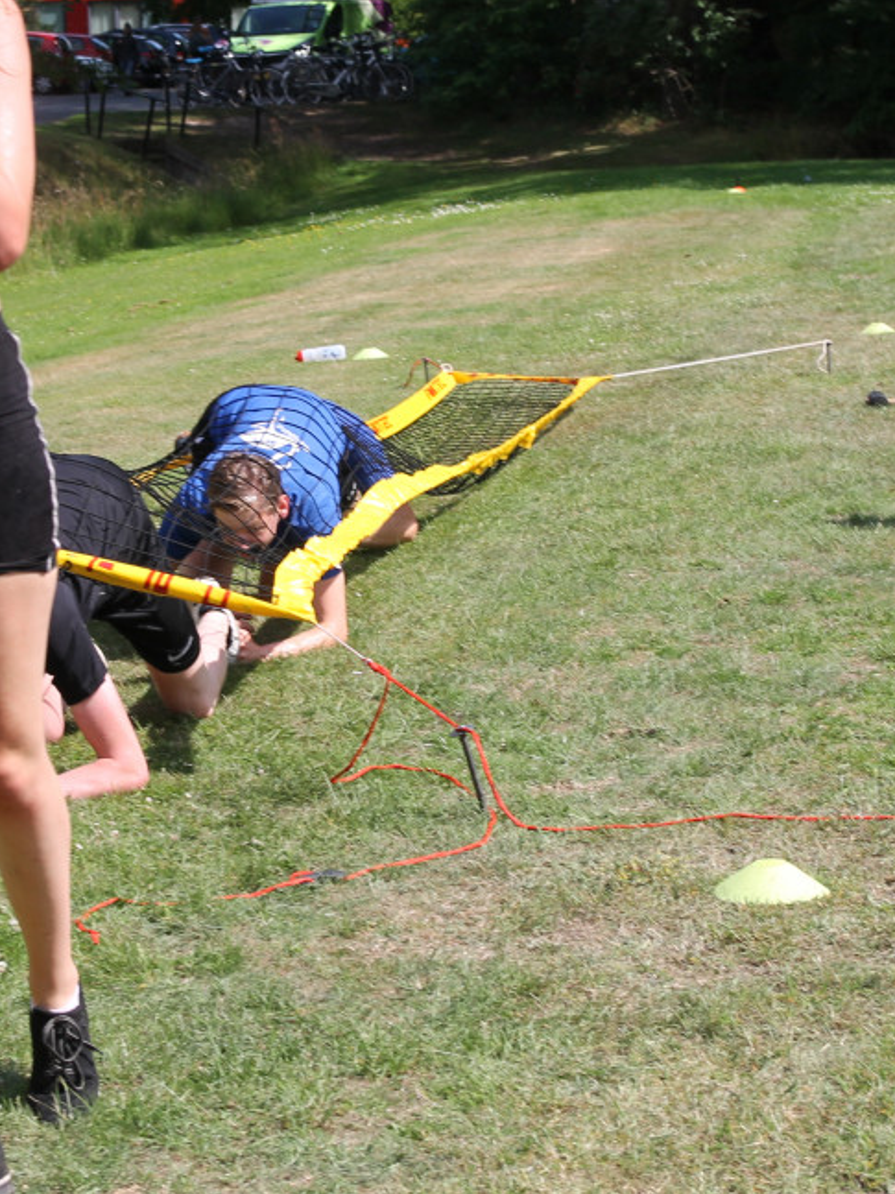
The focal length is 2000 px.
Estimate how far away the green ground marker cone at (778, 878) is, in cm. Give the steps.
Edge pixels: (712, 891), (830, 892)
Physical size ≈ 25.4 cm
Size in the image = sqrt((830 - 712)^2 + (892 - 891)^2) = 118 px
Distance = focal length * physical size / size in the image = 2000 * 25.4 / 118 = 430.5 cm
